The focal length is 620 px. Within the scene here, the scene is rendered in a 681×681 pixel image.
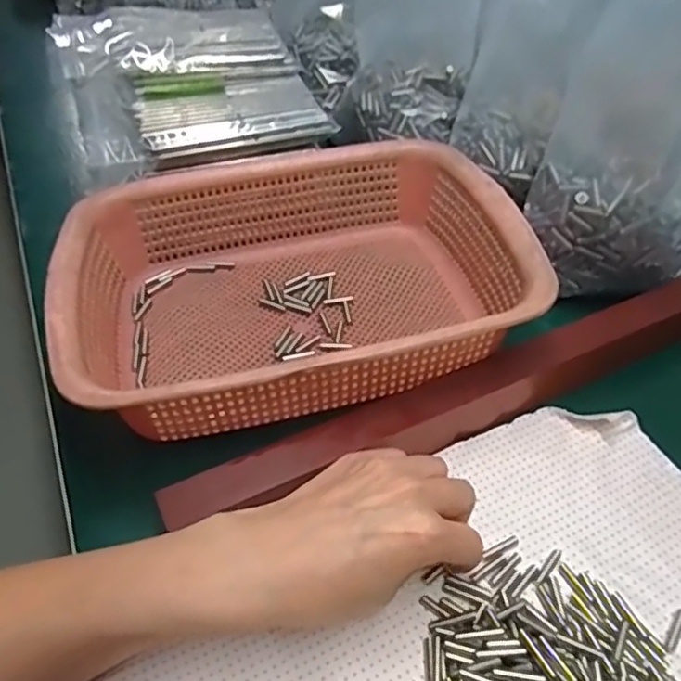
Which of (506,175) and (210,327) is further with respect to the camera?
(506,175)

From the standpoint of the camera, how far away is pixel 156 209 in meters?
0.470

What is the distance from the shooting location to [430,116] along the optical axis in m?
0.559

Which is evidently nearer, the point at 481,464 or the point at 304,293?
the point at 481,464

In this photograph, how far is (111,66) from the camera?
49.1 centimetres

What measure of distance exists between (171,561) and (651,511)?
0.867 feet

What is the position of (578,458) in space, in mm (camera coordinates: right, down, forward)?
(145, 72, 378)

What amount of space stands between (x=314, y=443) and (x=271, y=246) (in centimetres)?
22.4

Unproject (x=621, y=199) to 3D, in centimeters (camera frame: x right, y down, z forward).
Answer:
(18.7, -9.4, 41.3)

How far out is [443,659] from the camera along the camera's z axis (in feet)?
0.944

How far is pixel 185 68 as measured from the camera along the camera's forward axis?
0.509m

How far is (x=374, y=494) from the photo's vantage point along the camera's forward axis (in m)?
0.272

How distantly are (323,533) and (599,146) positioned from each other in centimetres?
36.5

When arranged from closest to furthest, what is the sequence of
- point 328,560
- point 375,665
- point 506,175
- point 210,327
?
point 328,560, point 375,665, point 210,327, point 506,175

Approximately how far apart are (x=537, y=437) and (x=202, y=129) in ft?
1.073

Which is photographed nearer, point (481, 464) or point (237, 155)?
point (481, 464)

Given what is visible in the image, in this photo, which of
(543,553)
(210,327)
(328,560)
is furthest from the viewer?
(210,327)

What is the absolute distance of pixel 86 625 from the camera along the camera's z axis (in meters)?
0.245

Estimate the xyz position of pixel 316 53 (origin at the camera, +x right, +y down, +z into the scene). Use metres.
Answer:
(-0.025, -0.299, 0.645)

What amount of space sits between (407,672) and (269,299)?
280 millimetres

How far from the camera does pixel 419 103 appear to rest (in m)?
0.557

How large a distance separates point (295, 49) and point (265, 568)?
57.6 centimetres

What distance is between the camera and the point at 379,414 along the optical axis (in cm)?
35.2
